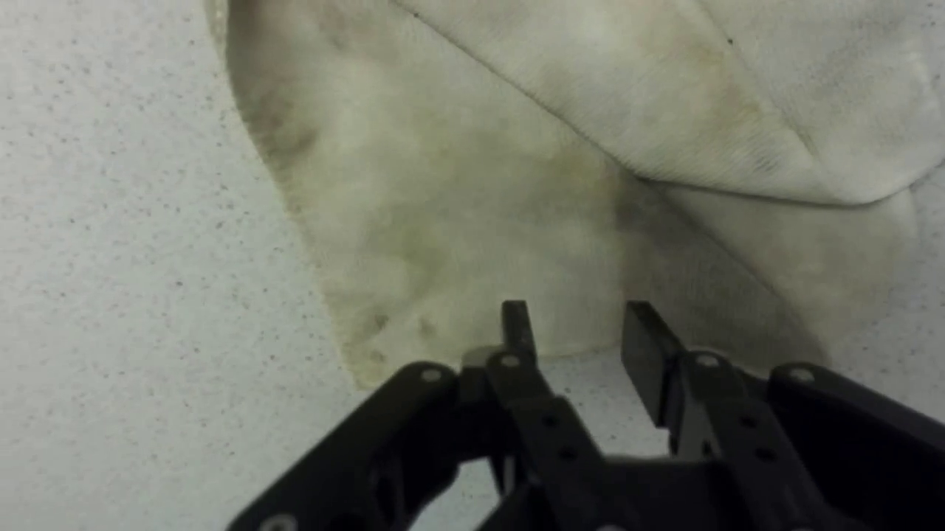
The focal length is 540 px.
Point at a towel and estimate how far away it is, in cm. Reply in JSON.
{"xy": [576, 155], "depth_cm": 20.4}
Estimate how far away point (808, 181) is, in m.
0.200
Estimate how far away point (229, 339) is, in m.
0.257
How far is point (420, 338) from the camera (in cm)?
24.5
